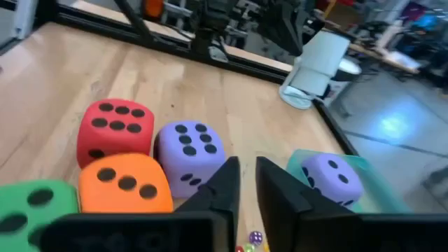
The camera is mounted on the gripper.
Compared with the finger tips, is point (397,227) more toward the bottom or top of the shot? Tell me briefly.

Point (397,227) is nearer the bottom of the shot than the finger tips.

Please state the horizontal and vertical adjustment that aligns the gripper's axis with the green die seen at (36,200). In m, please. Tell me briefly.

It's 0.164 m left and 0.063 m down.

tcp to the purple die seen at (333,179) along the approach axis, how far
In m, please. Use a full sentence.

Along the tool axis, the purple die seen at (333,179) sits beyond the tool tip by 0.188 m.

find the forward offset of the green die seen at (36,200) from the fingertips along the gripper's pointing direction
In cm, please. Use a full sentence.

Only counting the approach direction, the green die seen at (36,200) is forward of the fingertip plane by 5.3 cm.

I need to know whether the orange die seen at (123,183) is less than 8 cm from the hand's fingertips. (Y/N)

N

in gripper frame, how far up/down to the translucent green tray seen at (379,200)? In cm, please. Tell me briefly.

It's 21.1 cm down.

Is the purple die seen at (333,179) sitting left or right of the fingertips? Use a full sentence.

For alignment with the purple die seen at (333,179), the direction of travel is right.

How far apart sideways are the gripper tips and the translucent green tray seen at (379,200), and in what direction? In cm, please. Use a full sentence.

With respect to the gripper tips, the lateral displacement of the translucent green tray seen at (379,200) is 26.8 cm right.

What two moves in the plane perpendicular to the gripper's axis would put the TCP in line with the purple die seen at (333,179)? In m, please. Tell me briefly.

Move the gripper 0.148 m right and 0.132 m down.

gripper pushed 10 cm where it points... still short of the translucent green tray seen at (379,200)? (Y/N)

Y

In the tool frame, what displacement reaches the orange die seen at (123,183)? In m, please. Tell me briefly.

You'd move 0.110 m left, 0.071 m down and 0.090 m forward.

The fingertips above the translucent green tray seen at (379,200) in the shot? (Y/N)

Y.

